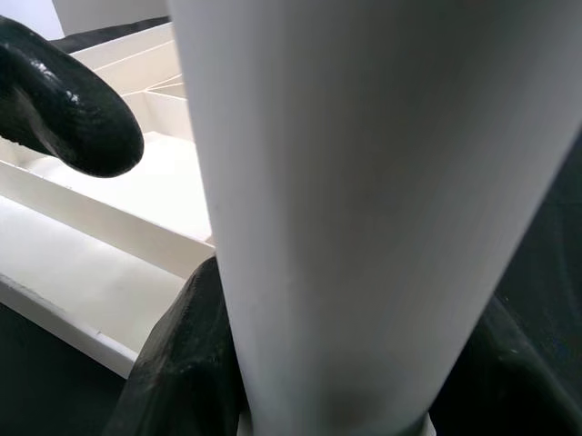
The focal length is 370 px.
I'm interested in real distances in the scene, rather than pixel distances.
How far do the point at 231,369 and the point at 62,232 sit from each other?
0.663 feet

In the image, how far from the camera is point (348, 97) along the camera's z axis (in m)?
0.043

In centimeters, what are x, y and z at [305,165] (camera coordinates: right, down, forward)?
(0.2, -0.6, 4.8)

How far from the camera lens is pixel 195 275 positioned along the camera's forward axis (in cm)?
7.0

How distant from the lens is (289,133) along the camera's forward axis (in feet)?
0.152

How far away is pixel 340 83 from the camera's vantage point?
4.2 centimetres

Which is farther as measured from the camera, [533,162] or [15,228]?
[15,228]

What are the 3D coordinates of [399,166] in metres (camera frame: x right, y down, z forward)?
(0.014, -0.006, 0.046)

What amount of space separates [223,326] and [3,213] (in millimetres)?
238

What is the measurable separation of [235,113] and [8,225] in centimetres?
23.9

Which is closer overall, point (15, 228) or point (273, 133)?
point (273, 133)

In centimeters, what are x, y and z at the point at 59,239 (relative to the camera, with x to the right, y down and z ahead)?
(-13.5, 1.5, 21.4)

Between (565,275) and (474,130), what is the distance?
20.3cm

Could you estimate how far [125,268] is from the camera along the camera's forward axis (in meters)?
0.194

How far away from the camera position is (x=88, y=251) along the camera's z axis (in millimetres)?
206

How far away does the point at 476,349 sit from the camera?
0.190ft

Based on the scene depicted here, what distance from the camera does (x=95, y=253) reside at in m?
0.204

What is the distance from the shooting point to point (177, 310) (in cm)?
6.4

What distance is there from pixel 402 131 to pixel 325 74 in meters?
0.011
